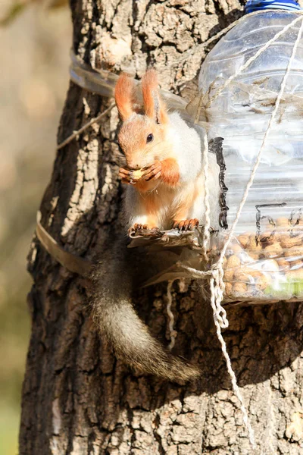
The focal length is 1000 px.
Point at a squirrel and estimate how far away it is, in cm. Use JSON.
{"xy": [150, 208], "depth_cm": 103.0}
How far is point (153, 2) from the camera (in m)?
1.155
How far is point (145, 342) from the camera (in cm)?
105.4
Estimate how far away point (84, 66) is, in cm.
118.7
